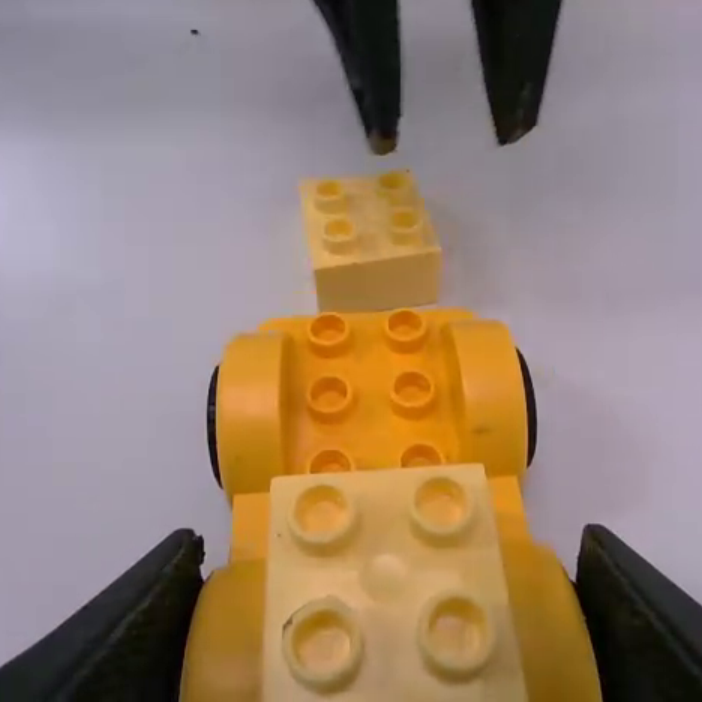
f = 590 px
1. Work out whether, in its camera frame, the gripper shifts up or down to point straight at the yellow block at [404, 387].
Up.
